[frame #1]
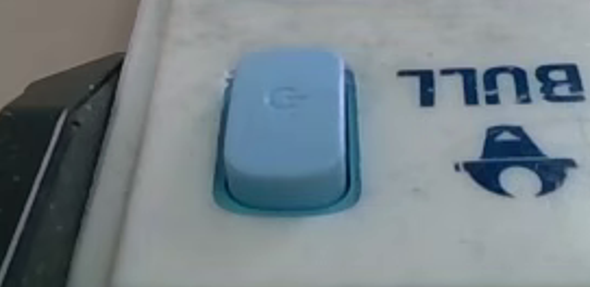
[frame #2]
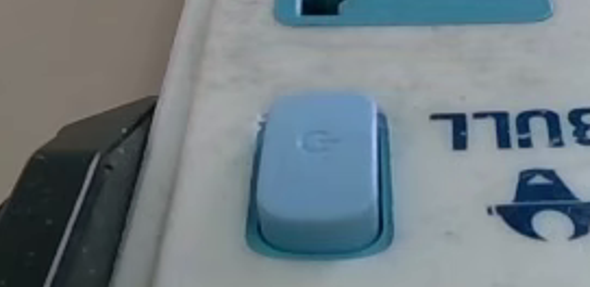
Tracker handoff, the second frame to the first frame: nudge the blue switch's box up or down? up
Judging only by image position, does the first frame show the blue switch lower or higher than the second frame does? higher
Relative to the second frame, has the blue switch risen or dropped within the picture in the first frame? risen
